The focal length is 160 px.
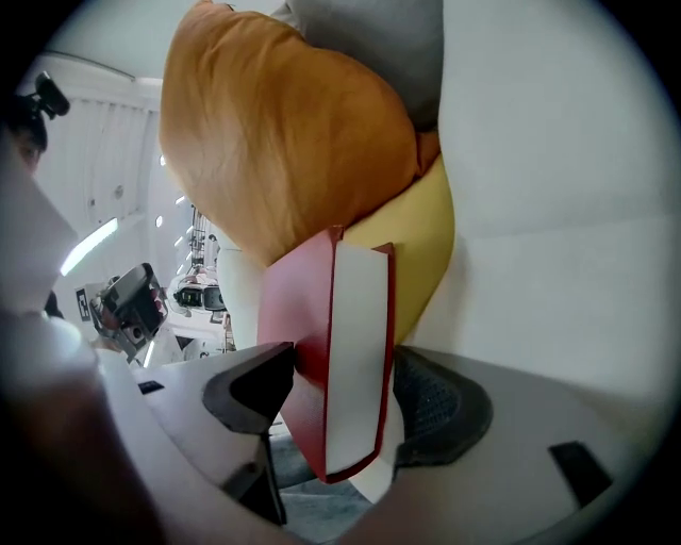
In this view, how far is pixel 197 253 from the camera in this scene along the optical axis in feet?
12.38
